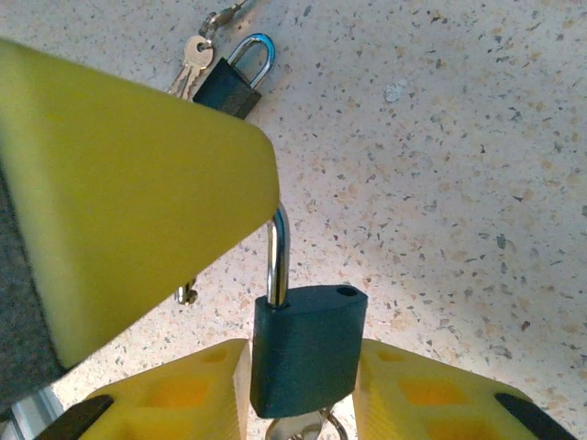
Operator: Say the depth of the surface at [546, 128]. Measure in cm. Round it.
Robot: 12 cm
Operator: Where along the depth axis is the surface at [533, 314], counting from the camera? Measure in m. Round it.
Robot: 0.12 m
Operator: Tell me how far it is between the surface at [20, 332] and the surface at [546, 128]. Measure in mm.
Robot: 150 mm
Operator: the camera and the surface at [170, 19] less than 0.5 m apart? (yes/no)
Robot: yes
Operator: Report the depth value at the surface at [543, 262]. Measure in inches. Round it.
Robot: 5 in
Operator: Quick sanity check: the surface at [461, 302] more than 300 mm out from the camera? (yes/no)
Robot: no
